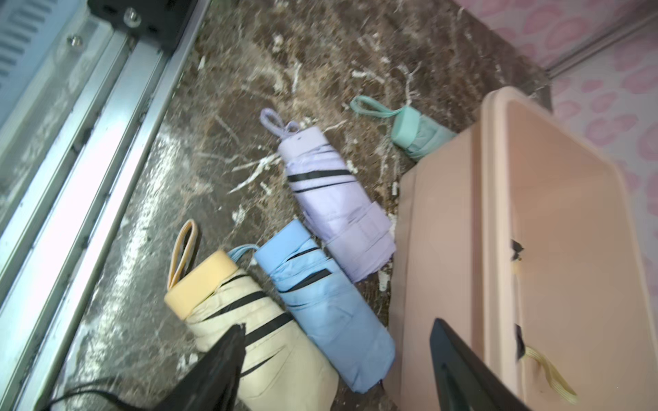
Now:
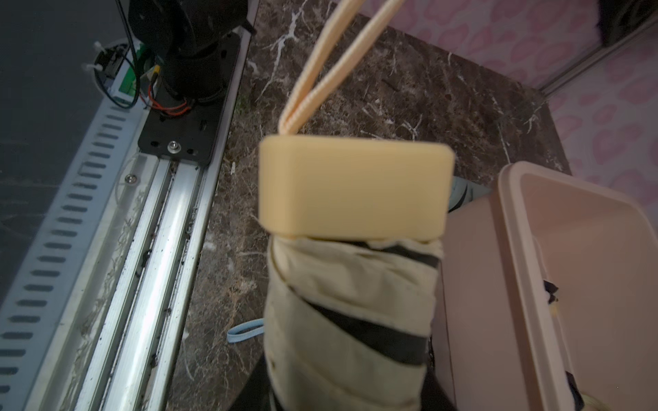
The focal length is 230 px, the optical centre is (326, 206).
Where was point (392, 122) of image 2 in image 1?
[387, 61]
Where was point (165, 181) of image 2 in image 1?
[119, 57]
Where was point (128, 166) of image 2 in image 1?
[73, 26]
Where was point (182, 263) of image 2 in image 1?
[130, 149]
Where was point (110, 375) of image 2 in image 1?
[32, 247]
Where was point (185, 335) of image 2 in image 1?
[124, 222]
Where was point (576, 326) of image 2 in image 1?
[533, 286]
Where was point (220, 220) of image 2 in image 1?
[180, 114]
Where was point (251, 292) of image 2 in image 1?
[206, 195]
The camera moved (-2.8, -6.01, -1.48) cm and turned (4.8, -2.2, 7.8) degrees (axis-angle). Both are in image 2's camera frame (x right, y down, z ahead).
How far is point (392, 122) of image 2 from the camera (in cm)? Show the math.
In image 1: (387, 61)
Lens distortion: small, but non-square pixels can throw off triangulation
Depth ≈ 38.7 cm
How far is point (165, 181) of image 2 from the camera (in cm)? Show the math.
In image 1: (119, 57)
Lens distortion: small, but non-square pixels can throw off triangulation
Depth ≈ 24.8 cm
